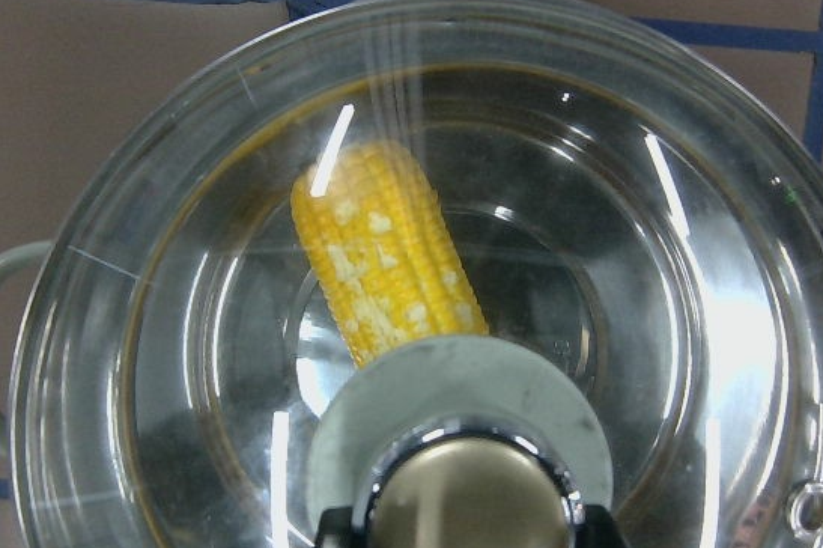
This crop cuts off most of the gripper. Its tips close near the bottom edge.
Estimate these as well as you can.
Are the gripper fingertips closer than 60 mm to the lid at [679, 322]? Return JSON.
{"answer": false}
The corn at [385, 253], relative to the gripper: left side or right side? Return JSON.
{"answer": "left"}
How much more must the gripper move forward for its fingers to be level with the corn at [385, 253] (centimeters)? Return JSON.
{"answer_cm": 7.4}
